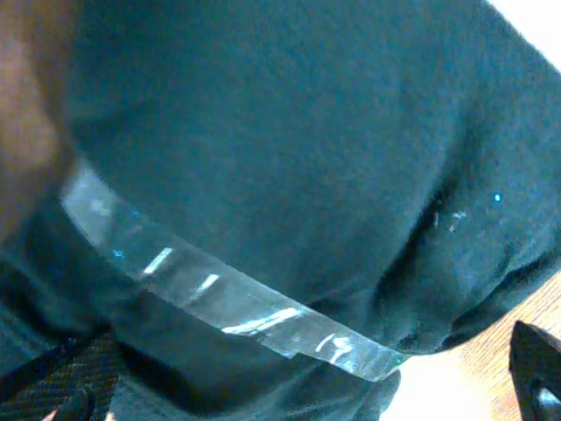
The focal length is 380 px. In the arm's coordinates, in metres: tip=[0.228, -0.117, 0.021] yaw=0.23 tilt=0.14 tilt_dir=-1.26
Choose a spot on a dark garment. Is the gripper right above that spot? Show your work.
Dark garment: pixel (355, 140)
Spot straight below the gripper: (298, 347)
Gap right in the image ≈ 0.010 m
Gap up in the image ≈ 0.053 m
Image right, in the arm's axes = (cos(yaw), sin(yaw)) = (cos(0.23), sin(0.23)) = (0.974, 0.228)
Image up, in the arm's axes = (-sin(yaw), cos(yaw)) = (-0.228, 0.974)
Move = gap right × image right + gap up × image up = 0.010 × (0.974, 0.228) + 0.053 × (-0.228, 0.974) = (-0.002, 0.054) m
Goal = tip + move = (0.228, -0.117) + (-0.002, 0.054) = (0.226, -0.063) m
Length of the move = √((-0.002)² + 0.054²) = 0.054 m
Lined up (within 0.02 m)? 0.054 ≥ 0.02, so no
